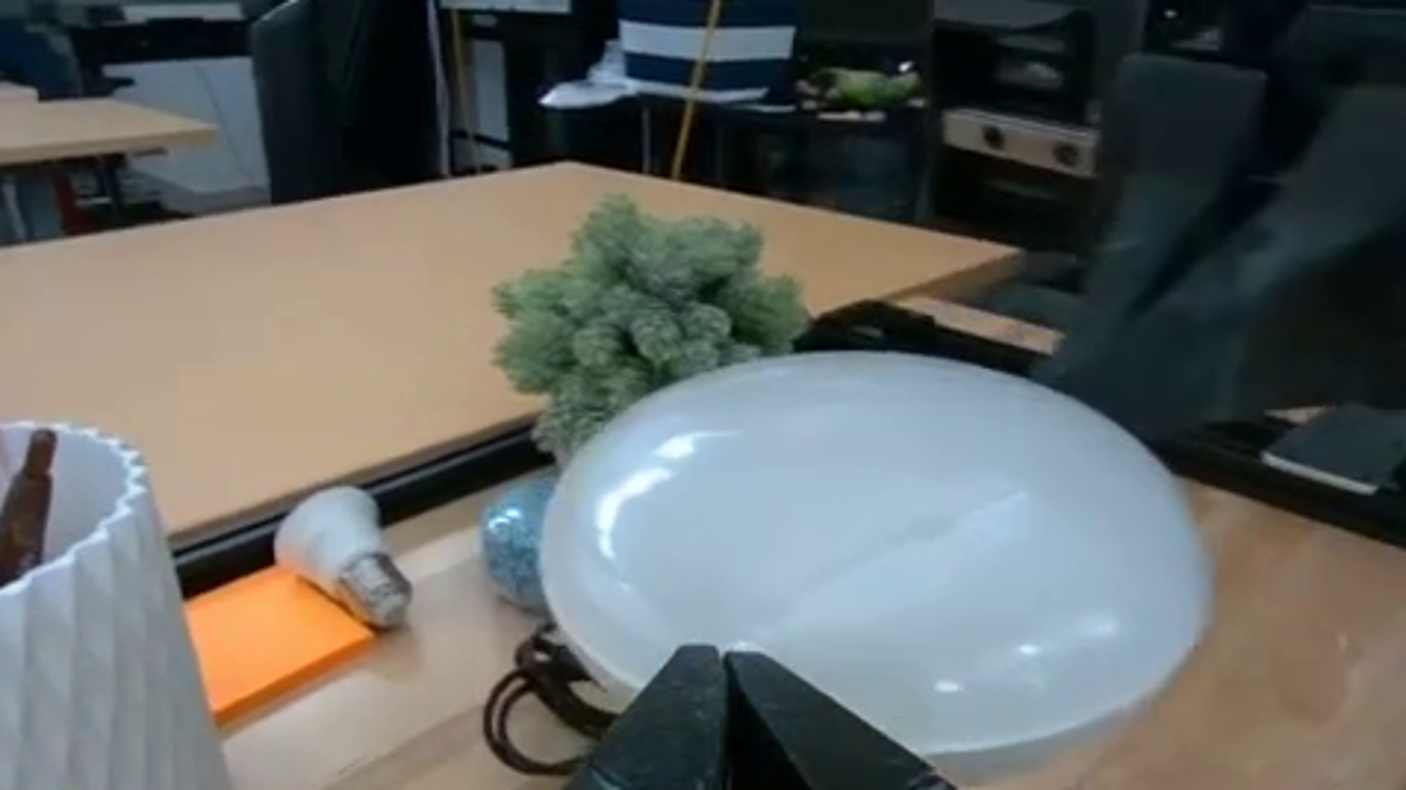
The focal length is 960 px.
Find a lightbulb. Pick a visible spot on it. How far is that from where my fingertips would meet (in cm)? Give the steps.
Where the fingertips would meet: at (701, 692), depth: about 11.0 cm
Lightbulb: at (331, 546), depth: about 39.9 cm
Ahead = object depth - fingertip depth = 39.9 - 11.0 = 28.9 cm
Right of the fingertips: about -12.8 cm
Down from the fingertips: about -1.0 cm
Total distance = sqrt(ahead^2 + right^2 + down^2) = sqrt(28.9^2 + (-12.8)^2 + (-1.0)^2) = 31.6 cm
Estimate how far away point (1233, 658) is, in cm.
37.9
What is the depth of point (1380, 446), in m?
0.493
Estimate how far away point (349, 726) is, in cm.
35.0
